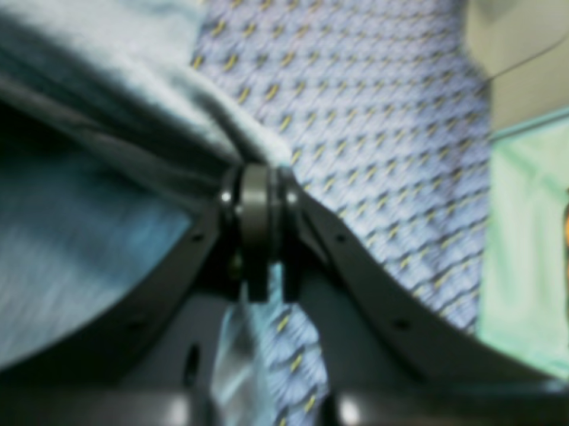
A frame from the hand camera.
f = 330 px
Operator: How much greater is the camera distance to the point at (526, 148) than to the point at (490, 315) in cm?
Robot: The camera's distance to the point at (526, 148) is greater than its distance to the point at (490, 315) by 13.8 cm.
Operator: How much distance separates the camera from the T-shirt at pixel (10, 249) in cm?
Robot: The estimated depth of the T-shirt at pixel (10, 249) from the camera is 14.9 cm.
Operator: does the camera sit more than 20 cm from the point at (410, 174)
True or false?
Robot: true
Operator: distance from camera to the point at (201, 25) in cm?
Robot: In camera coordinates, the point at (201, 25) has a depth of 23.0 cm.
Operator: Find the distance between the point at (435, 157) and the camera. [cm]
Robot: The photo places the point at (435, 157) at a depth of 35.2 cm.
